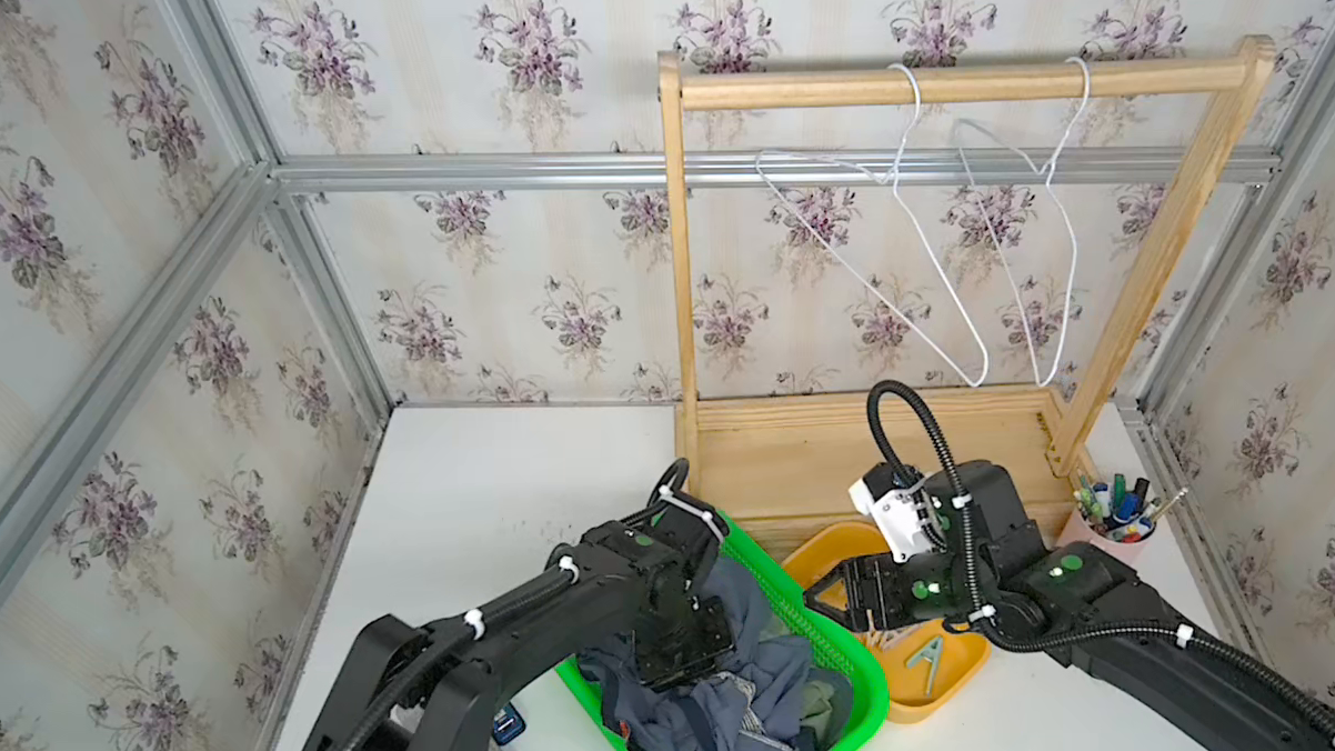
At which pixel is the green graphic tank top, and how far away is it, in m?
(829, 693), 0.880 m
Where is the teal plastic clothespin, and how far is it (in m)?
(930, 652), 0.954 m
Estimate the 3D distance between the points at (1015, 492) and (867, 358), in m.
0.630
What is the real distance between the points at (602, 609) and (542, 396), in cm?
73.4
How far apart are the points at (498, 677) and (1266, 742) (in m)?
0.449
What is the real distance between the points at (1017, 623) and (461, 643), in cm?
37.7
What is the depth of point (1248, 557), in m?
1.079
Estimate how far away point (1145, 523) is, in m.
0.948
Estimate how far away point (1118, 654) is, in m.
0.533
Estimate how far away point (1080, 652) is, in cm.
55.9
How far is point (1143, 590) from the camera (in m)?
0.565
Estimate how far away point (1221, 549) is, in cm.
113.2
